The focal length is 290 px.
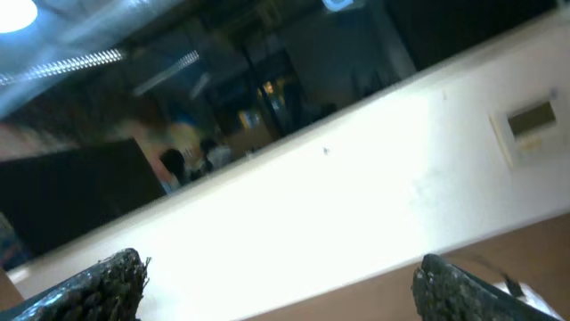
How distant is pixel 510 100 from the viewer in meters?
0.589

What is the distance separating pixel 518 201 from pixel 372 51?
903mm

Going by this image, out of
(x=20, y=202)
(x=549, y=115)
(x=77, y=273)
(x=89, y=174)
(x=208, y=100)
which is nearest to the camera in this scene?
(x=549, y=115)

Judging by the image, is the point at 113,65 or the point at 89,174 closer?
the point at 89,174

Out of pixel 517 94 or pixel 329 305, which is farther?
pixel 329 305

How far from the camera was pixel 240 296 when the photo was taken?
2.570 feet

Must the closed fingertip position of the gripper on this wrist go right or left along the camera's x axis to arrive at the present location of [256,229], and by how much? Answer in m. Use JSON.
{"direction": "left", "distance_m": 0.067}

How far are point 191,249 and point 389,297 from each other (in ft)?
1.660

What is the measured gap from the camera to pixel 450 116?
0.616 meters

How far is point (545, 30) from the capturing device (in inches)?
22.23

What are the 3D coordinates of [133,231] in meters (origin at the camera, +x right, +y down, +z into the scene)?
(-0.417, 0.200, 0.804)

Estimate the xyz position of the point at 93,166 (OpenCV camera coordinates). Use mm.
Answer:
(-802, 28, 1215)

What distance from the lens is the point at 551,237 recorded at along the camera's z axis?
0.569m

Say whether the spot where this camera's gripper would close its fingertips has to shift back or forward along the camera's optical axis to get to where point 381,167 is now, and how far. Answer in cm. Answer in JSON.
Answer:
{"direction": "forward", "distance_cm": 56.6}

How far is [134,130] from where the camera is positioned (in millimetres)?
1648

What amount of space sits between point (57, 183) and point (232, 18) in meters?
1.056

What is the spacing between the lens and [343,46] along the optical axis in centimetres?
133.9

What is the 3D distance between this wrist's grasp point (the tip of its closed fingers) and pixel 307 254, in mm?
670

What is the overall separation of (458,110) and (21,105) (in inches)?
89.27

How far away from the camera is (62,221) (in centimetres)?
102.7

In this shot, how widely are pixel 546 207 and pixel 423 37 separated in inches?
28.55

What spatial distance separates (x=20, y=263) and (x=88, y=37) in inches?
48.51

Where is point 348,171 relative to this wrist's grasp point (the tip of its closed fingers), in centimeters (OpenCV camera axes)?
(15.5, -0.7, 58.1)

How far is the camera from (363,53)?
132.2 cm

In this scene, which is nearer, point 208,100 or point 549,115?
point 549,115

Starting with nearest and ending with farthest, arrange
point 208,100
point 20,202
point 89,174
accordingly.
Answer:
point 20,202 → point 89,174 → point 208,100

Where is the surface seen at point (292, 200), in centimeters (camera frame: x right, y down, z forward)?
(2.5, 9.9, 71.1)
